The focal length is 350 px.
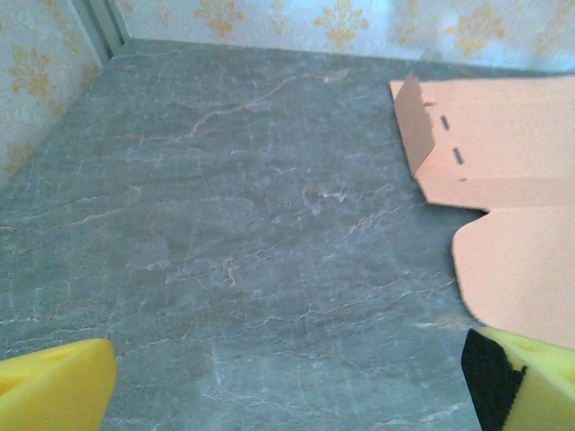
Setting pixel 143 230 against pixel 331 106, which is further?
pixel 331 106

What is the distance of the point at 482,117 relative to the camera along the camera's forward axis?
34.7cm

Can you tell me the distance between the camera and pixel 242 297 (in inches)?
9.73

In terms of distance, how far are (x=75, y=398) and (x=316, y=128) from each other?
0.305m

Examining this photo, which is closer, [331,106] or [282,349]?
[282,349]

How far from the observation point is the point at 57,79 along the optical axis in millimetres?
391

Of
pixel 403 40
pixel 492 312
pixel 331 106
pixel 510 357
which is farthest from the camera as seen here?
pixel 403 40

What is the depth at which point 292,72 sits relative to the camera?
401 mm

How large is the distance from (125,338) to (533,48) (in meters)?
0.476

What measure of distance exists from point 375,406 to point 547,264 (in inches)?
6.47

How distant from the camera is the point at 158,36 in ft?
1.474

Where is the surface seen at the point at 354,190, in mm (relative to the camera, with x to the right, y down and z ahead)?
(60, -22, 299)

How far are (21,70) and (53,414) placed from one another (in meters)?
0.394

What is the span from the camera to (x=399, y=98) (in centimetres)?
34.8

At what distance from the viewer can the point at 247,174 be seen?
313 millimetres

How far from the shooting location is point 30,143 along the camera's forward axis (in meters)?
0.367

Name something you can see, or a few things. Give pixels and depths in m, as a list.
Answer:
- paper box (508, 180): 0.300 m

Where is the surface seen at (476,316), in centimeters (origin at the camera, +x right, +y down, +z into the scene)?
(12.9, 6.7, 23.4)
